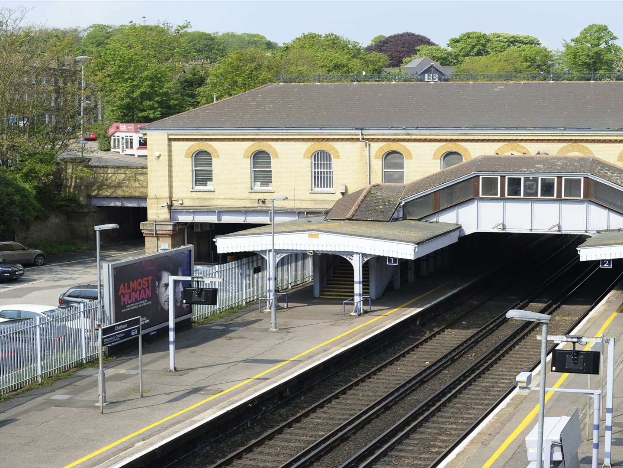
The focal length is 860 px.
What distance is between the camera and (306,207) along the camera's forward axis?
44.3 m

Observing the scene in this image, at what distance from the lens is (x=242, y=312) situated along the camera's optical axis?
3185cm

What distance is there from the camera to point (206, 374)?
2288cm

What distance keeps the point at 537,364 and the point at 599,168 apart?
490 inches

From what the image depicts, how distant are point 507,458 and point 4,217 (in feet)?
125

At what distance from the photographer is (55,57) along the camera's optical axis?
178ft

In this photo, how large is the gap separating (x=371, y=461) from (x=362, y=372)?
281 inches

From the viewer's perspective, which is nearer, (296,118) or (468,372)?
(468,372)

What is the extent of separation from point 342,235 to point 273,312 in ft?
14.0

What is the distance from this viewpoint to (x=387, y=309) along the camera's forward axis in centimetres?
3208

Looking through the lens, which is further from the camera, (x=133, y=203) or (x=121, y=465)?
(x=133, y=203)

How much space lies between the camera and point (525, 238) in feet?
190

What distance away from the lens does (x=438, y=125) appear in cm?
4259

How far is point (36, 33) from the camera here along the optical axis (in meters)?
54.4

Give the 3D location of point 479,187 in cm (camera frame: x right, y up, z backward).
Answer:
(698, 194, -3591)

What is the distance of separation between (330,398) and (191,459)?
17.7 ft

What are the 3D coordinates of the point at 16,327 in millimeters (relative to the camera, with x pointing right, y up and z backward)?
(-7573, -2395, -22107)

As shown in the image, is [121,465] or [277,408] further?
[277,408]

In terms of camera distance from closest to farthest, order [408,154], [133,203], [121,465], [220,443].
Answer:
[121,465]
[220,443]
[408,154]
[133,203]

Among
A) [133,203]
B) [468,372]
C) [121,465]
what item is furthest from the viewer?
[133,203]

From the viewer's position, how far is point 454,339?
96.9ft

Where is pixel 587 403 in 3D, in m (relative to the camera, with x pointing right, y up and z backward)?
(6.55, -4.01, -20.50)

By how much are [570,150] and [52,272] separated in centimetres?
2663
